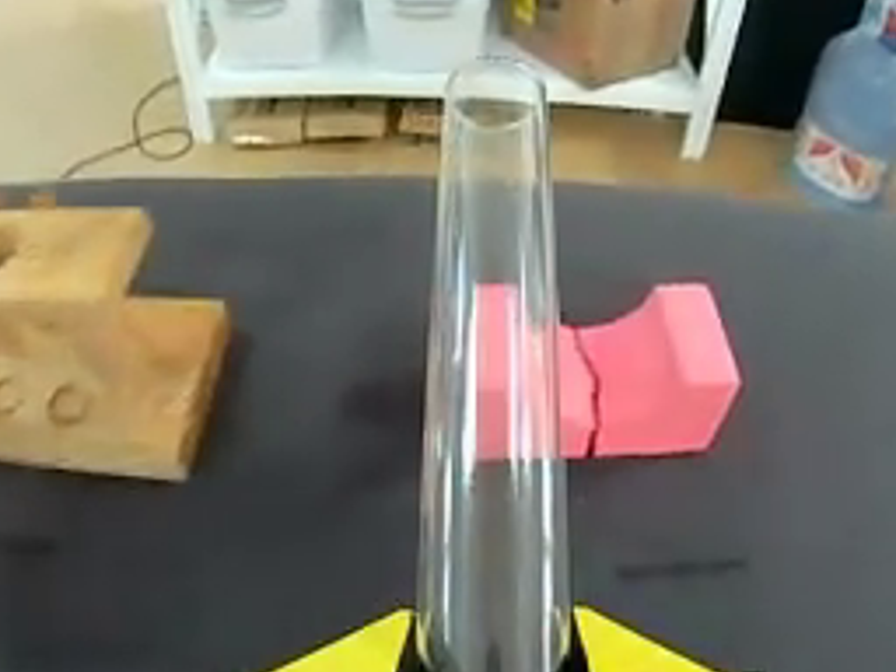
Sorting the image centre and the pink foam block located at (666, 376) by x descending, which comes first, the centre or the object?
the object
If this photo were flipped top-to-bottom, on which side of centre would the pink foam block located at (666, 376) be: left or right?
right
